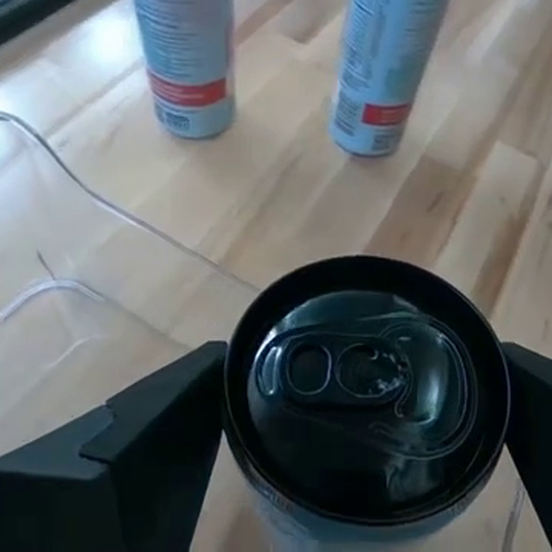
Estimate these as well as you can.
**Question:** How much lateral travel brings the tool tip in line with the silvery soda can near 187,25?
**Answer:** Left: 0.089 metres

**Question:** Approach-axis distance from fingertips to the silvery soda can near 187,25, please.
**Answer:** 0.221 metres

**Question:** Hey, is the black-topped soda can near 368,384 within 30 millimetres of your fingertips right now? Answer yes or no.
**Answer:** Yes

